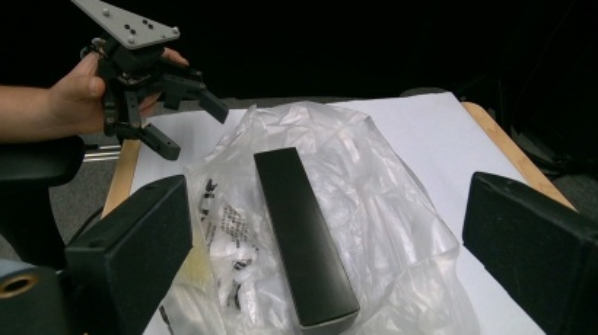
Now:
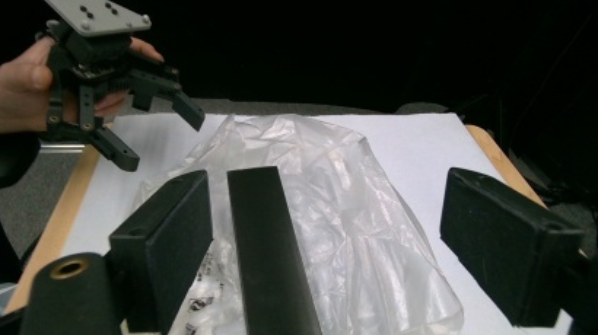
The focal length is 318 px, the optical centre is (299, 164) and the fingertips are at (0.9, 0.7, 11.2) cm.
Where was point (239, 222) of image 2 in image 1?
[270, 193]
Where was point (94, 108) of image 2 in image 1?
[138, 109]
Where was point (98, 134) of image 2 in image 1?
[145, 130]
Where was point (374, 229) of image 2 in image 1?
[382, 190]
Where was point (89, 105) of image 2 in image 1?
[135, 107]
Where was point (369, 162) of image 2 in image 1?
[375, 135]
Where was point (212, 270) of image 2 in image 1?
[248, 237]
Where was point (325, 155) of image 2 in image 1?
[336, 135]
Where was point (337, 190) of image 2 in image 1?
[348, 166]
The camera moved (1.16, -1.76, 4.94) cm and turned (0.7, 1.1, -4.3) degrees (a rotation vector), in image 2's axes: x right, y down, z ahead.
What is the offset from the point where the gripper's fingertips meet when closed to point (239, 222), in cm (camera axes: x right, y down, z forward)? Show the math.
In image 1: (270, 193)
Lens distortion: small
Corrected for the turn = (270, 193) rotated by (-0.7, -1.1, 4.3) degrees = (262, 194)
Disparity in y = 194 - 222 = -28 px
Pixels from centre = 194 - 164 = 30 px
Depth = (focal length · move down - pixels from centre · move ahead) / disparity = (318 · (-1.76) - 30 · 4.94) / (-28) = (-559.68 - 148.2) / (-28) = -707.88 / (-28) = 25.3 cm
Right of the camera = (x - centre x) · depth / focal length = (239 - 299) · 25.3 / 318 = -4.8 cm
Down from the camera = (y - centre y) · depth / focal length = (222 - 164) · 25.3 / 318 = 4.6 cm
Offset = (right, down, depth) - fingertips = (-4.8, 4.6, 25.3) - (0.9, 0.7, 11.2) = (-5.7, 3.9, 14.1) cm
Would closing now pinch that exact spot? no
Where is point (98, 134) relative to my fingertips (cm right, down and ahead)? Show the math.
In image 1: (145, 130)
Lens distortion: small
Corrected for the turn = (145, 130) rotated by (-0.7, -1.1, 4.3) degrees = (141, 122)
Disparity in x = 141 - 98 = 43 px
Pixels from centre = 141 - 299 = -158 px
Depth = (focal length · move right - pixels from centre · move ahead) / disparity = (318 · 1.16 - (-158) · 4.94) / 43 = (368.88 - (-780.52)) / 43 = 1149.4 / 43 = 26.7 cm
Right of the camera ≈ -17.1 cm
Down from the camera ≈ -2.5 cm
Offset = (right, down, depth) - fingertips = (-17.1, -2.5, 26.7) - (0.9, 0.7, 11.2) = (-18.0, -3.2, 15.5) cm
Would closing now pinch that exact spot? no
